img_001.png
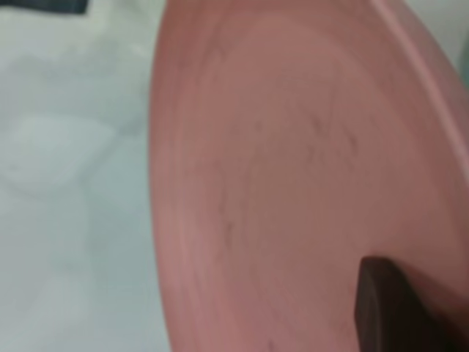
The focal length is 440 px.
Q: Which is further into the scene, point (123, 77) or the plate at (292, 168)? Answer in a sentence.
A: That's point (123, 77).
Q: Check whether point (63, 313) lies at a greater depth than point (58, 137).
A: nope
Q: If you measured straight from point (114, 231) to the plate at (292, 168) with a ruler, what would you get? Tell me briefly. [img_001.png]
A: Roughly 0.222 metres in a straight line.
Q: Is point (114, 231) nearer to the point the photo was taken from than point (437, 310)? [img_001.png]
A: nope
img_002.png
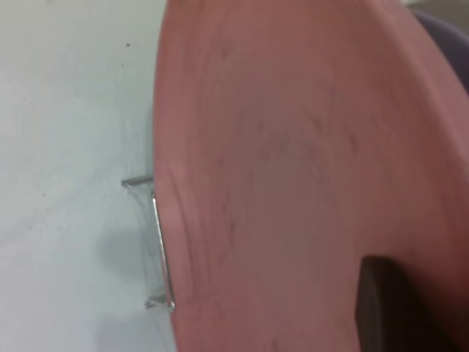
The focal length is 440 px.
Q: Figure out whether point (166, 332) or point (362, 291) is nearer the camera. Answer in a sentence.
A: It's point (362, 291).
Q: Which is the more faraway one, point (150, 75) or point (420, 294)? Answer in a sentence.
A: Point (150, 75) lies farther out.
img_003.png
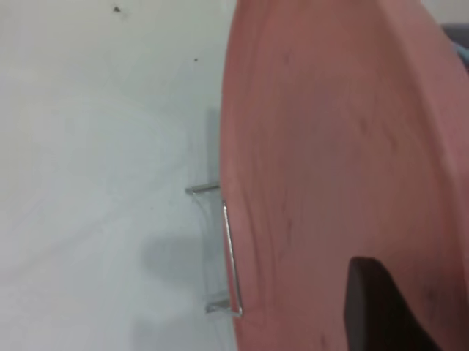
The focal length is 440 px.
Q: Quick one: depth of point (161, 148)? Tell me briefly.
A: Depth: 0.329 metres.
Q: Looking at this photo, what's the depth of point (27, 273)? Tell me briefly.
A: 0.301 metres, roughly.
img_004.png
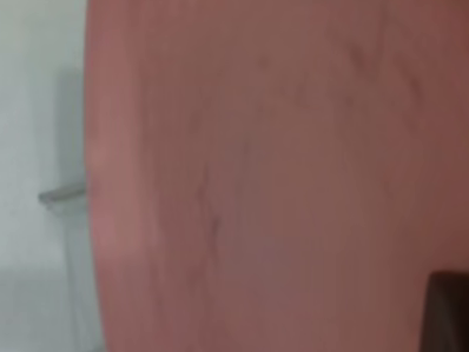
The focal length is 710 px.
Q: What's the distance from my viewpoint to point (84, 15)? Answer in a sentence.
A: It's about 0.366 metres away.
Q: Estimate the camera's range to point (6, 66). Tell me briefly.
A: 0.349 metres.
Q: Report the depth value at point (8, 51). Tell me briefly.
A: Approximately 0.350 metres.
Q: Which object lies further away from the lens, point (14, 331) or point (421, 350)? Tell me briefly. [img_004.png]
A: Point (14, 331), by depth.
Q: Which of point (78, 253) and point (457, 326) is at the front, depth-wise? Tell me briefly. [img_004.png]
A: Should be point (457, 326).
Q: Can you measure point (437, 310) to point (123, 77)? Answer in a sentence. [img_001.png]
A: My estimate is 0.357 metres.
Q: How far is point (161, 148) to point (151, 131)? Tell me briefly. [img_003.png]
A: Estimated: 0.014 metres.
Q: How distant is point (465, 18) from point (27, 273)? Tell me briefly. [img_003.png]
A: ~0.409 metres
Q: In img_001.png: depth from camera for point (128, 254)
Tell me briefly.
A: Approximately 0.340 metres.
